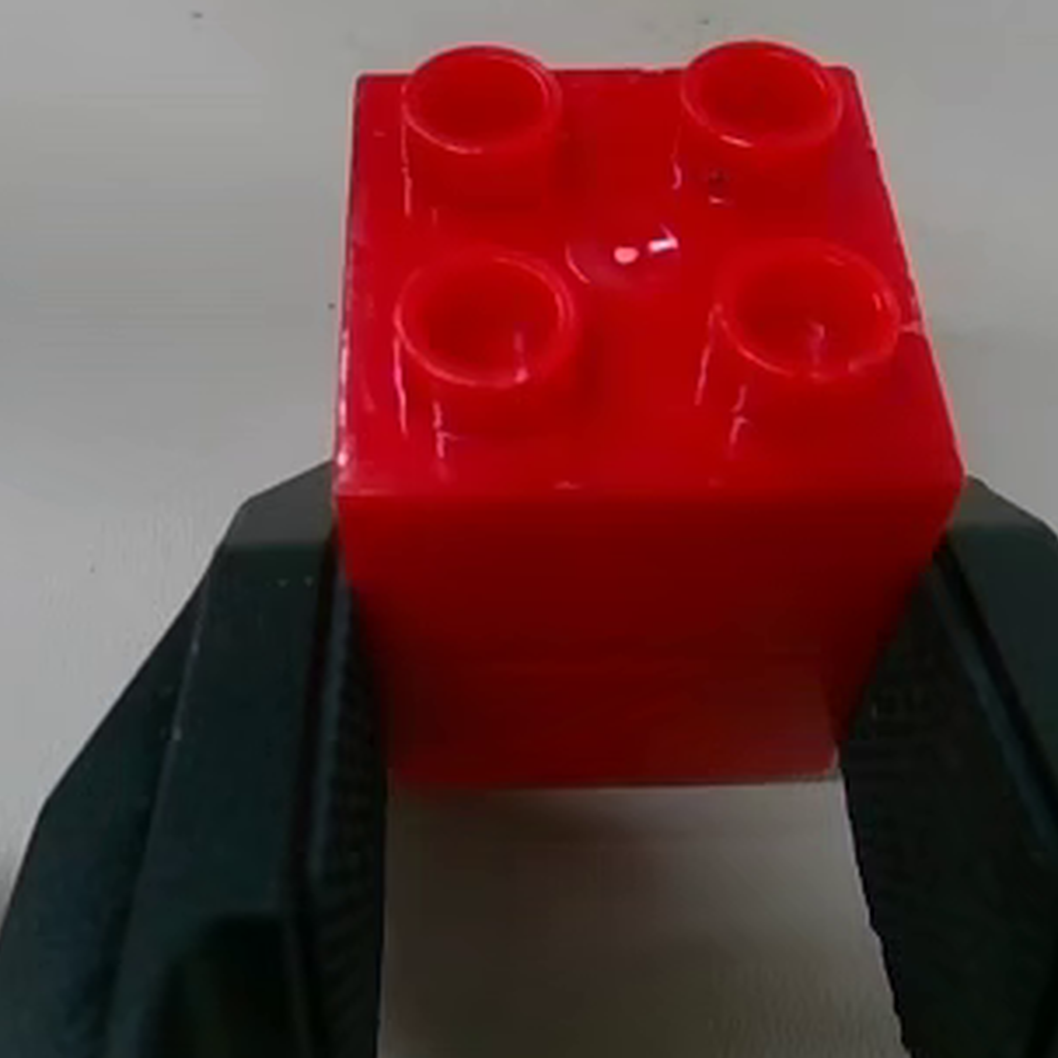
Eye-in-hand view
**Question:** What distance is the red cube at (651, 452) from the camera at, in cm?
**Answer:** 6.8

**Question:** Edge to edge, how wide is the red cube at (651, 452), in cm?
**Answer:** 3.1

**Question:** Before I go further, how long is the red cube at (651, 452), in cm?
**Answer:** 4.4

